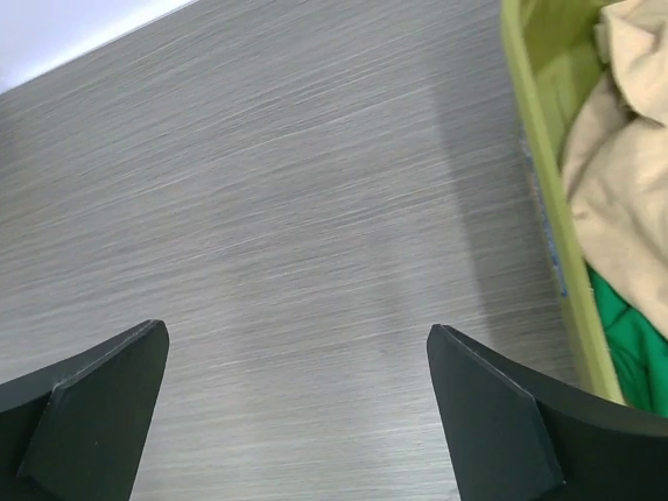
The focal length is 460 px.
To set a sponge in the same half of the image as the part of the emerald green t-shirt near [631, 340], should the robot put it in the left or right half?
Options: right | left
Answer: right
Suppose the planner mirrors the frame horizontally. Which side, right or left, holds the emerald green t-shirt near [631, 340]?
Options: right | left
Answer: left
